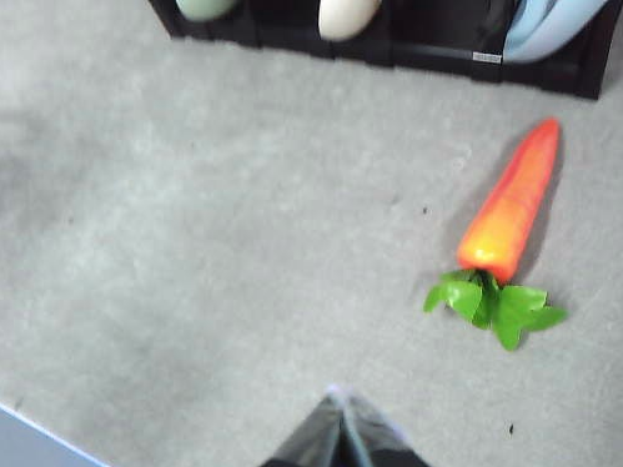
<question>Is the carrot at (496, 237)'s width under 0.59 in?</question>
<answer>no</answer>
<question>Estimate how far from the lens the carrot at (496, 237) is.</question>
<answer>Around 349 mm.</answer>
